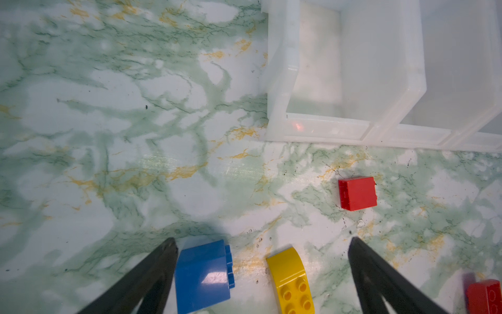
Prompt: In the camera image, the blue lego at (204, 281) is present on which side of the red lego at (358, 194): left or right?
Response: left

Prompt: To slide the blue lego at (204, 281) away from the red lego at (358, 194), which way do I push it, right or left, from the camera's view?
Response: left

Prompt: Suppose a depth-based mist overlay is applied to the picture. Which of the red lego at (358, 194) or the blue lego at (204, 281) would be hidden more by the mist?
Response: the red lego

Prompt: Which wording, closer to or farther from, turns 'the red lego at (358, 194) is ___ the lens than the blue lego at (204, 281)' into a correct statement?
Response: farther from

